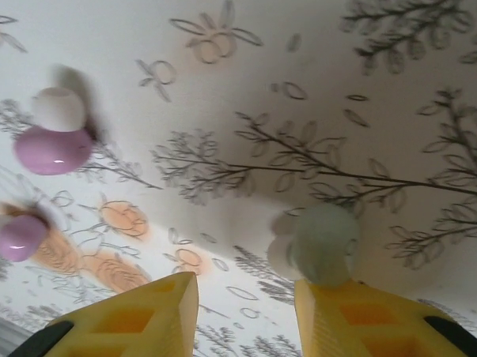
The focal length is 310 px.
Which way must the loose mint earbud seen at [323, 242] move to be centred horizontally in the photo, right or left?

left

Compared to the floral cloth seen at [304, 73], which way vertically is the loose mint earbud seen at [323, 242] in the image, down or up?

down

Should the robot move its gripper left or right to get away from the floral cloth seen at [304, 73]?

left

